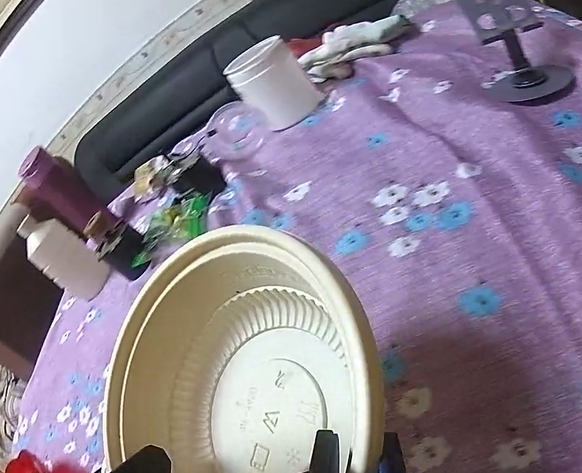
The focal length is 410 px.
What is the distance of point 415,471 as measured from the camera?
0.553 feet

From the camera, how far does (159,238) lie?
485 mm

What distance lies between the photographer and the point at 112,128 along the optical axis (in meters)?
1.658

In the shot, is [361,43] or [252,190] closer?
[252,190]

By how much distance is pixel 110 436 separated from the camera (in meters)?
0.168

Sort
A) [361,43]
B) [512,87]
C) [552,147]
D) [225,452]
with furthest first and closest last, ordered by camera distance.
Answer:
[361,43] → [512,87] → [552,147] → [225,452]

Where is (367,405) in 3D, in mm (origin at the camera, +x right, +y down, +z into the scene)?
(20, 44, 100)

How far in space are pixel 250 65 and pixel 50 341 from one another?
50.5cm

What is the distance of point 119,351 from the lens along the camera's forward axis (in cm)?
18.3

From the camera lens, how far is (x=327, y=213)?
35.4cm

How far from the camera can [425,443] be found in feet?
0.581

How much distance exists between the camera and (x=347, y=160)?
0.390 m

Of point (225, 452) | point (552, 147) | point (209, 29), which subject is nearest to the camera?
point (225, 452)

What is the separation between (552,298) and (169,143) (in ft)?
5.371

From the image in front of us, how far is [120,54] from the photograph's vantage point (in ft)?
5.401

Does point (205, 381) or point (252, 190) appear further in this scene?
point (252, 190)

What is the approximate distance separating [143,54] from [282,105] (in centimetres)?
148.1

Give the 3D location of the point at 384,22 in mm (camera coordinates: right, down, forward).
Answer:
(118, -318, 530)

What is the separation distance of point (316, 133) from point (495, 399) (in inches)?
14.52

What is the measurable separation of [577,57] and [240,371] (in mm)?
380

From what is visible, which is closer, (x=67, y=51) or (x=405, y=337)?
(x=405, y=337)

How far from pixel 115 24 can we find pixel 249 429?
6.302 feet

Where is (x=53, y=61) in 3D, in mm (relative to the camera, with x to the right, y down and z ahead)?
(-1145, -908, 1619)
